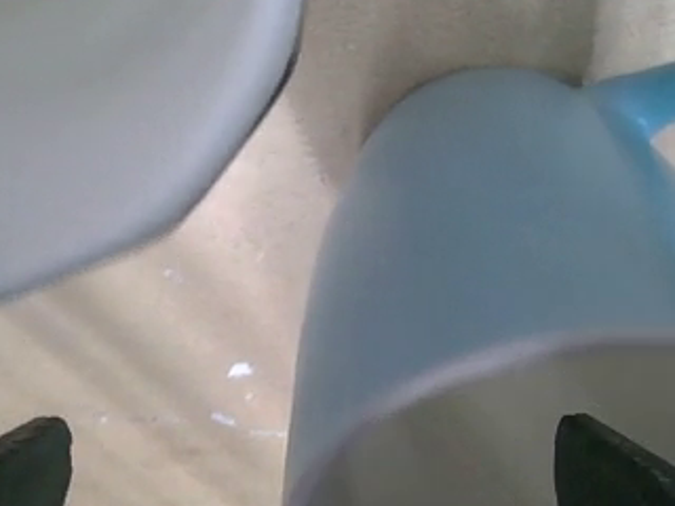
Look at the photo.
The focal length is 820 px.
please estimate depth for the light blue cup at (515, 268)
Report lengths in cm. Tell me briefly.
10.7 cm or so.
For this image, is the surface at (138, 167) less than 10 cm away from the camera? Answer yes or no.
Yes.
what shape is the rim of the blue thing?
The rim is curved, like part of a circle.
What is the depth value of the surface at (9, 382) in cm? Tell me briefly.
Maybe 24.2 cm.
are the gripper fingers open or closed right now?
The gripper fingers are open, with a wide gap between them.
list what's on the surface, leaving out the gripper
light blue mug, pale grey smooth-edged dish-like object
